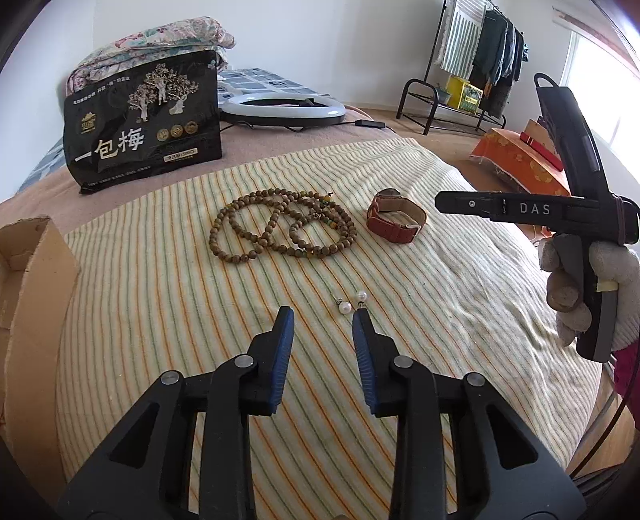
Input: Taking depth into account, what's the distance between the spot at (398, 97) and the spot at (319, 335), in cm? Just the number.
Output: 225.0
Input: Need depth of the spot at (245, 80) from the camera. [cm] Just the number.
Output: 84.2
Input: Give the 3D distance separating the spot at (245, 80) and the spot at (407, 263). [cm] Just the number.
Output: 106.5
